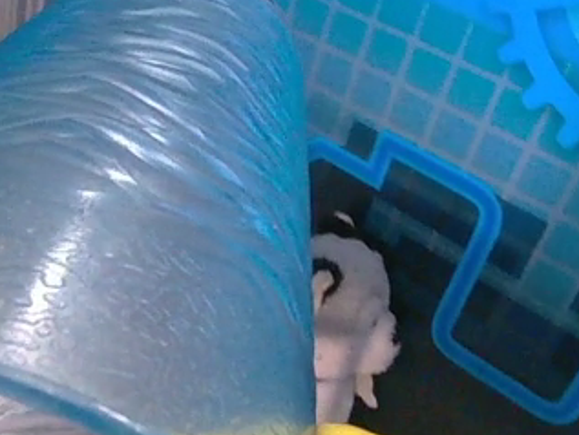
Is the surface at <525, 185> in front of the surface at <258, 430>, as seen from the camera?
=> no
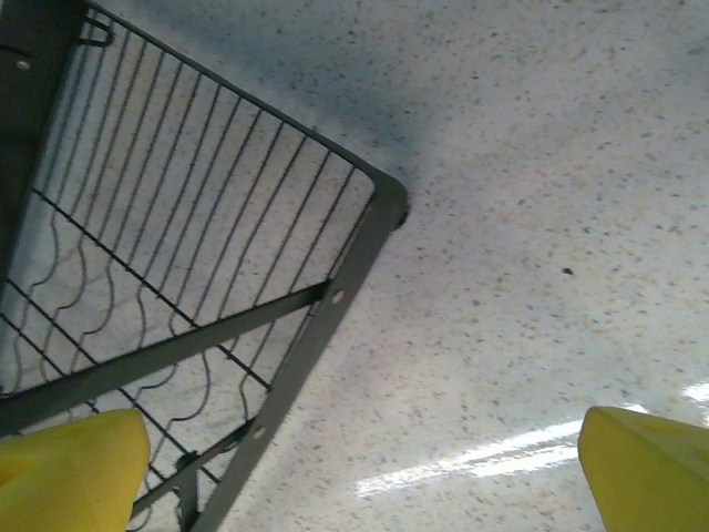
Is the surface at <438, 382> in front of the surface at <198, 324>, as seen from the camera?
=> yes
